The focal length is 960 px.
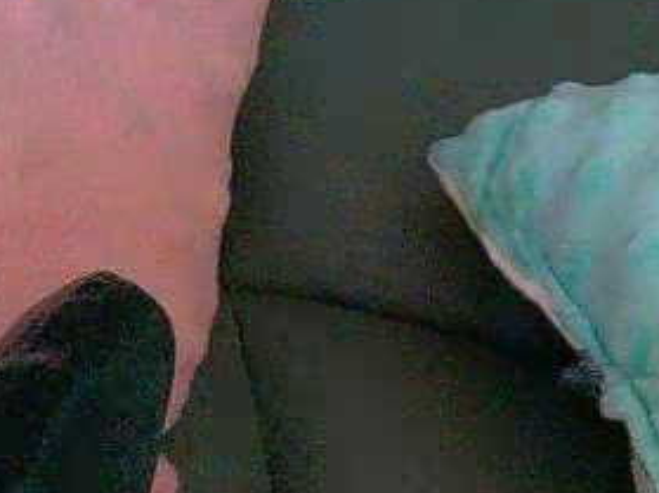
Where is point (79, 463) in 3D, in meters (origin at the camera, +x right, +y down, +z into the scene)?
(-0.019, 0.017, 0.075)

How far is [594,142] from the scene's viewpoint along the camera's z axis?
252 millimetres

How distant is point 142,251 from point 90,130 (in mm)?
22

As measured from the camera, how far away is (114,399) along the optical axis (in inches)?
3.33

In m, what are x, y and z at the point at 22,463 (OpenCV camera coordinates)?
(-0.021, 0.015, 0.068)

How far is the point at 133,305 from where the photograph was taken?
3.85 inches

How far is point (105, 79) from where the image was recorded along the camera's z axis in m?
0.168

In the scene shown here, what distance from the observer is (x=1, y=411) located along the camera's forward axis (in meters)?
0.073

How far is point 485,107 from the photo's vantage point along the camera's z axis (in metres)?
0.309

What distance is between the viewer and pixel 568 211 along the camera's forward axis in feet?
0.809

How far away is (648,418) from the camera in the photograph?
0.212 m

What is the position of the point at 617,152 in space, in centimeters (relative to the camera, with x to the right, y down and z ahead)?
(7.6, -2.5, 24.6)

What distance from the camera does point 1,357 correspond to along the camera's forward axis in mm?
83
